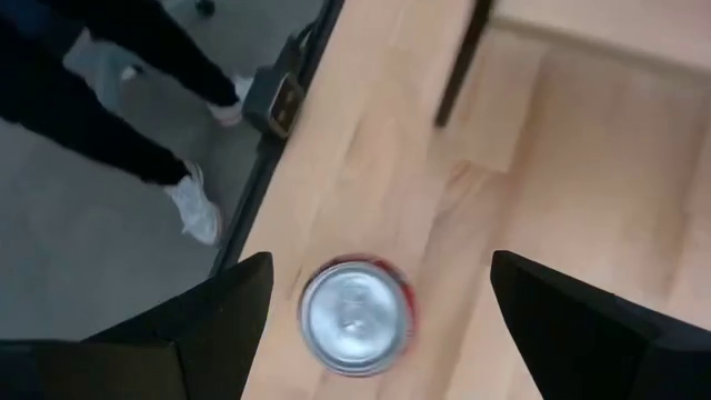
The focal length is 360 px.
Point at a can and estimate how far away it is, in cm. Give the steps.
Location: (357, 305)
Edges: (357, 255), (357, 376)
Apparent span = 376 - 255 = 121 px
Real span ≈ 6.0 cm
Depth = focal length × real span / apparent span = 360 × 6.0 / 121 = 17.9 cm
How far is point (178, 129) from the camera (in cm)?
125.1
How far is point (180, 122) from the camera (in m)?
1.25
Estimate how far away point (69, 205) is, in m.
1.25
